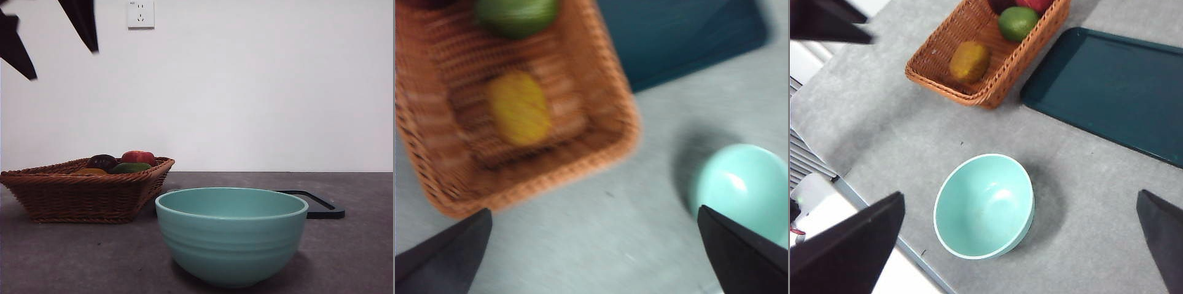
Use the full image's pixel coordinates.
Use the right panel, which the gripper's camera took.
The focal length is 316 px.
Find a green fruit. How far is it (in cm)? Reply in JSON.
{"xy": [1016, 21], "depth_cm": 49.9}
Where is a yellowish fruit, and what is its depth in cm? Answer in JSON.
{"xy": [969, 62], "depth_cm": 49.3}
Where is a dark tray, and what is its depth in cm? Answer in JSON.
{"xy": [1135, 94], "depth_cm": 42.4}
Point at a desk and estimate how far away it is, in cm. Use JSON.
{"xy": [875, 126], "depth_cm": 57.1}
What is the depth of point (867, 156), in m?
0.537
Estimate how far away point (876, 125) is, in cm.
57.3
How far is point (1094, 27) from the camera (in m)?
0.518
